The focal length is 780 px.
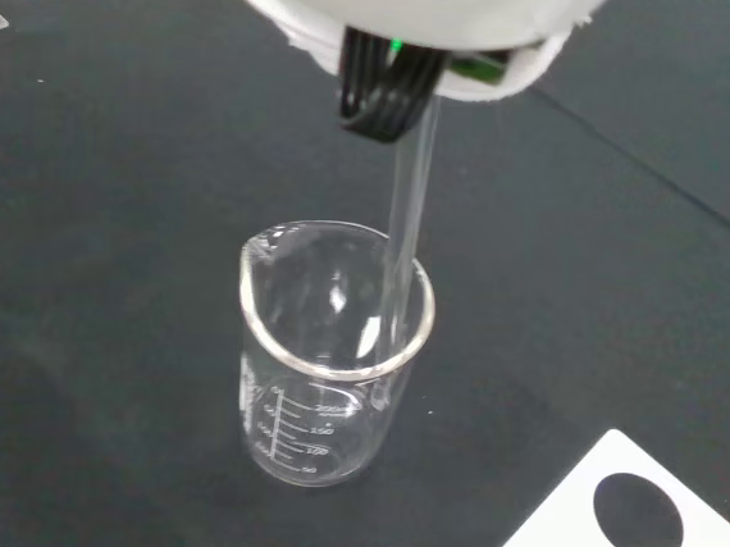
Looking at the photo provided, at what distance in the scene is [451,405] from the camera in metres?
0.36

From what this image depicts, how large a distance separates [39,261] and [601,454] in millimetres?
271

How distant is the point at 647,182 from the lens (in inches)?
19.07

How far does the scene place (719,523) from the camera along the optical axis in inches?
10.11

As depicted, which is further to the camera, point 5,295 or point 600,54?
point 600,54

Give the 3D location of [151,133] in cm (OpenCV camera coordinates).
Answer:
(-12.2, -8.0, 44.6)

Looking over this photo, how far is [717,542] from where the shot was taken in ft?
0.83

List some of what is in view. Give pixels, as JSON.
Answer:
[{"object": "beaker", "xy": [324, 377]}, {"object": "rod", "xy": [407, 209]}]

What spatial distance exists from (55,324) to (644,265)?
1.013 feet

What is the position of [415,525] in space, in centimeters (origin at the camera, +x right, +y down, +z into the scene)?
(2.1, 10.5, 32.5)

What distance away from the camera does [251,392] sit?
0.974 feet

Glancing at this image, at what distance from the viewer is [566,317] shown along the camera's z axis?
0.41 metres

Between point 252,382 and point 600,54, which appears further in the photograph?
point 600,54

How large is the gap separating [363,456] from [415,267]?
87 mm

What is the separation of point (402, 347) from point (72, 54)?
0.32 meters

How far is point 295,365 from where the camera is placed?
10.07 inches

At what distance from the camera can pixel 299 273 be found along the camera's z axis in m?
0.30

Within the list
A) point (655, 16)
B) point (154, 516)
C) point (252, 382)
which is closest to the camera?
point (252, 382)
